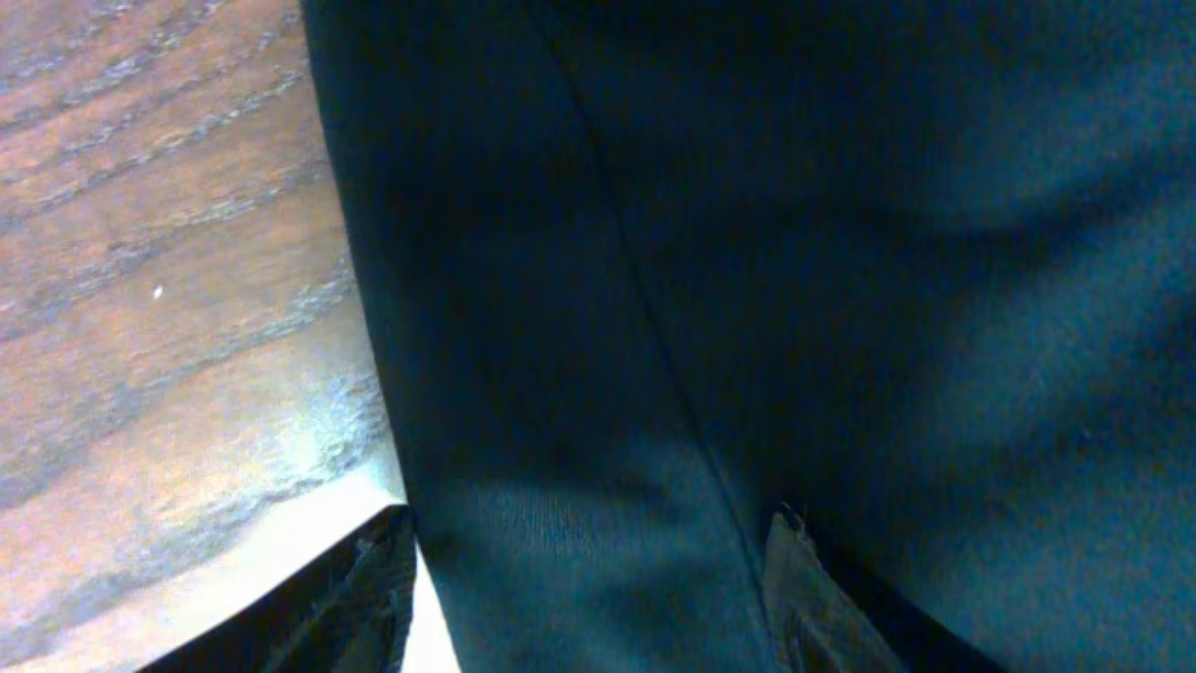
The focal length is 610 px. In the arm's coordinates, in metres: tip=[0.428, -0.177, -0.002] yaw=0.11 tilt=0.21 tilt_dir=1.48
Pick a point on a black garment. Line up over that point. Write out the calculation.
Black garment: pixel (774, 236)
Where the gripper would land: (589, 524)
Error right in the picture ≈ 0.029 m
Error up in the picture ≈ 0.049 m
Picture right, in the arm's axes = (cos(yaw), sin(yaw)) = (cos(0.11), sin(0.11)) = (0.994, 0.110)
Picture up, in the arm's axes = (-sin(yaw), cos(yaw)) = (-0.110, 0.994)
Move = error right · picture right + error up · picture up = 0.029 · (0.994, 0.110) + 0.049 · (-0.110, 0.994) = (0.023, 0.052) m
New position = tip + move = (0.428, -0.177) + (0.023, 0.052) = (0.451, -0.125) m
Length of the move = √(0.023² + 0.052²) = 0.057 m
Lined up before moving (within 0.02 m)? 0.057 ≥ 0.02, so no
